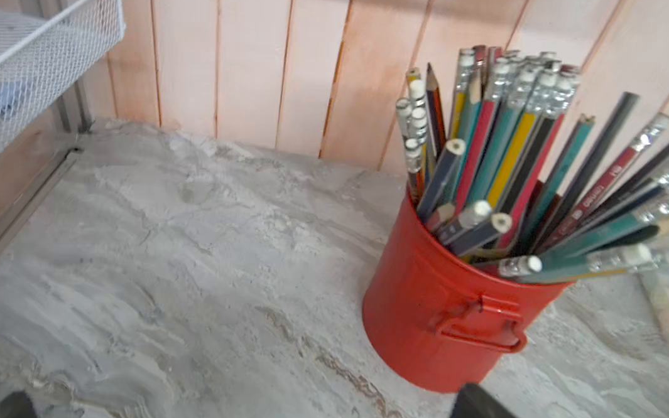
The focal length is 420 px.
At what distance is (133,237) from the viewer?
336 millimetres

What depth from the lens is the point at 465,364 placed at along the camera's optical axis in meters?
0.289

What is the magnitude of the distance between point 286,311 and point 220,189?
134mm

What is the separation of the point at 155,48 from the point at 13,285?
0.247 meters

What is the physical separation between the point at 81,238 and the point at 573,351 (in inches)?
15.12

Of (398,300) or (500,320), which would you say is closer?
(500,320)

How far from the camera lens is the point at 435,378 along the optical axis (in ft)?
0.987

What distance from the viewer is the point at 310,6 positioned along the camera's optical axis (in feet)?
1.231

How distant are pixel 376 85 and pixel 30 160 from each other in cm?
36.6

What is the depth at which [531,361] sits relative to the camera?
13.59 inches

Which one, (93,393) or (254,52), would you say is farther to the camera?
(254,52)

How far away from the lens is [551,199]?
0.278 m

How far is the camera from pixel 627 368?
360 mm

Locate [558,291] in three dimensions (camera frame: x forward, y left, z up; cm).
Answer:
(24.5, -10.7, -3.7)

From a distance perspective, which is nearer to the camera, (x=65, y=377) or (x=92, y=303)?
(x=65, y=377)

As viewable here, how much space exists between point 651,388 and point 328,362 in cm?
21.9

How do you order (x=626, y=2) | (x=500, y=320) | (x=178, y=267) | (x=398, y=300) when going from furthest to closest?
1. (x=626, y=2)
2. (x=178, y=267)
3. (x=398, y=300)
4. (x=500, y=320)

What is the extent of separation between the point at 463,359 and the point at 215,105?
0.317 m

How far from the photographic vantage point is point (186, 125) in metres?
0.455

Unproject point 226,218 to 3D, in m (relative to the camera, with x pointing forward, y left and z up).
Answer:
(0.372, 0.099, -0.008)

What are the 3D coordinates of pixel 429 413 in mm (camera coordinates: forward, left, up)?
(301, -55, -120)

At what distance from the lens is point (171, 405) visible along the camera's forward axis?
0.261 metres

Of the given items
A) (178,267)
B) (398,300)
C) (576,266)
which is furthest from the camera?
(178,267)
